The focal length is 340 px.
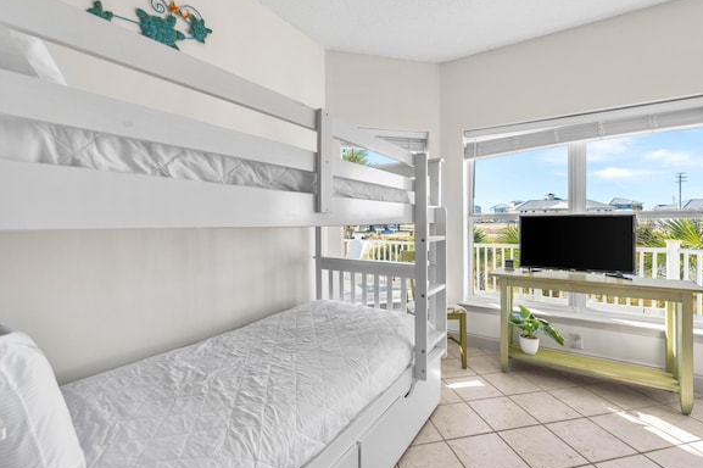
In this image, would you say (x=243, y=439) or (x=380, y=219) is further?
(x=380, y=219)

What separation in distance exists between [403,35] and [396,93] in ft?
1.64

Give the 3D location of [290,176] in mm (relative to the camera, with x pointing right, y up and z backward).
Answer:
(-211, 203, -1199)

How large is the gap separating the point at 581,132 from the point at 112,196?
3.13m

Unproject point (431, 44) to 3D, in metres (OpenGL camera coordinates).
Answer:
(0.69, 1.62, -2.88)

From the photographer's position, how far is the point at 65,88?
637 millimetres

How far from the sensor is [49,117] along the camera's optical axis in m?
0.62

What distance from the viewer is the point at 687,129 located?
7.91 ft

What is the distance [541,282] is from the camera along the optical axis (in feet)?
8.20

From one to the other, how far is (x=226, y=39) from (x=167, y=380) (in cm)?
198

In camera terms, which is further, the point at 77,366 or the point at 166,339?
the point at 166,339

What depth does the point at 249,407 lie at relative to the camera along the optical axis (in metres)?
1.09

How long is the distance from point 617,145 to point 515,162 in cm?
75

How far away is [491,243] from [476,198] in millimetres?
455

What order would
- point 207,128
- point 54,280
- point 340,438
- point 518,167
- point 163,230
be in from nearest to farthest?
point 207,128 → point 340,438 → point 54,280 → point 163,230 → point 518,167

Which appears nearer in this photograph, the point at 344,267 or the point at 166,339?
the point at 166,339

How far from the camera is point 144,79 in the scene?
171 centimetres

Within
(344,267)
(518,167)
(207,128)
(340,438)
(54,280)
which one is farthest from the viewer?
(518,167)

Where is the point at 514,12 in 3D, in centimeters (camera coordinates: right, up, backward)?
(119, 161, -243)

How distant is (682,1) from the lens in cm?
226

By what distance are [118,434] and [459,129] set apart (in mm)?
3147

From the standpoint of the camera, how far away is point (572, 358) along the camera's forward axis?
256 centimetres

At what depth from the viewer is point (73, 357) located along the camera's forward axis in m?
1.50
